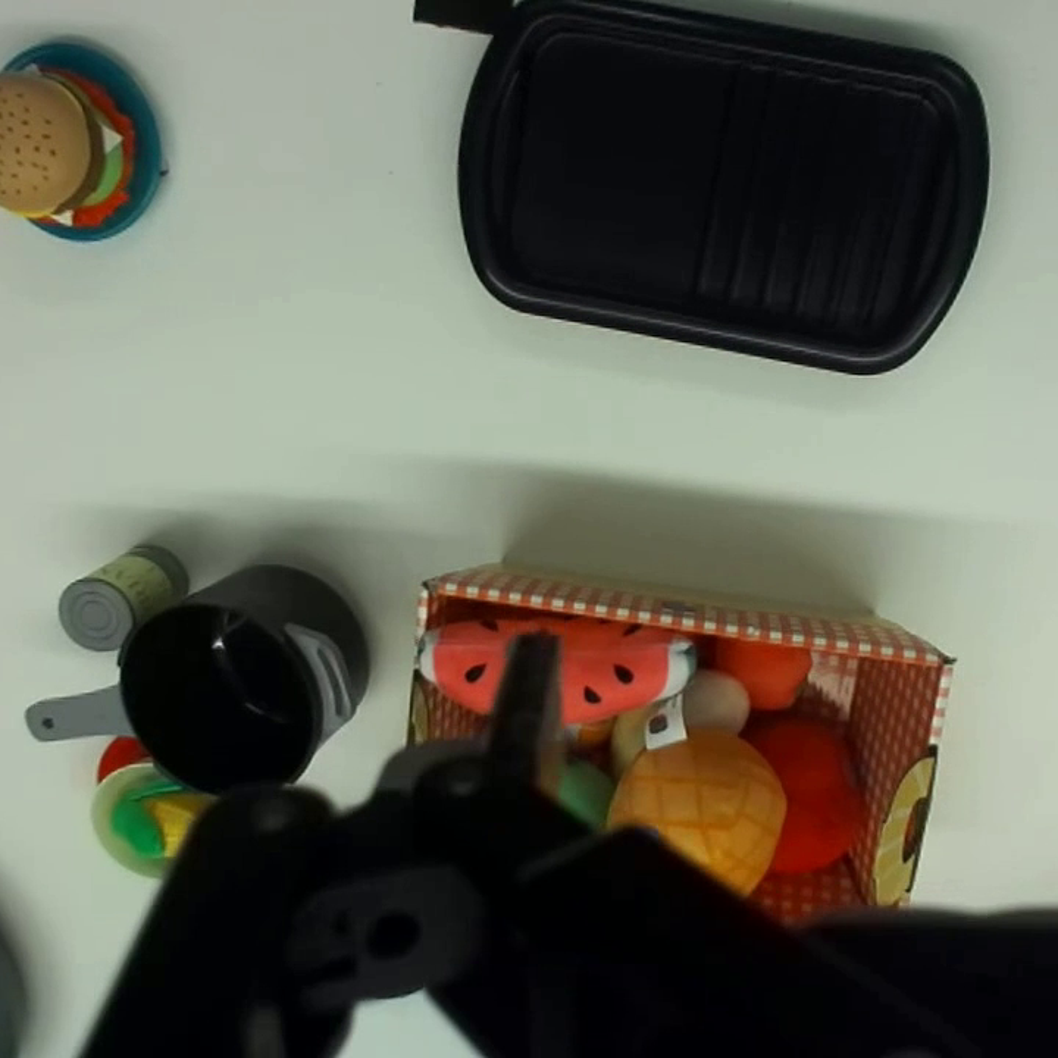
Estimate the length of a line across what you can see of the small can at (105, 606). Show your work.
Actual size ≈ 6.9 cm
Edges: (69, 636), (171, 554)
Apparent size = sqrt((171 - 69)^2 + (636 - 554)^2) = 131 px
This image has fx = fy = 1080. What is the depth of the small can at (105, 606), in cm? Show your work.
Depth = focal length * actual size / apparent size = 1080 * 6.9 / 131 = 56.9 cm
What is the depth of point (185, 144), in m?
0.567
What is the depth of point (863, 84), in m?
0.527
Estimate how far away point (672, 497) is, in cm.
60.0
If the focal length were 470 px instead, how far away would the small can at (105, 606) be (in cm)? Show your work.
Depth = focal length * actual size / apparent size = 470 * 6.9 / 131 = 24.8 cm
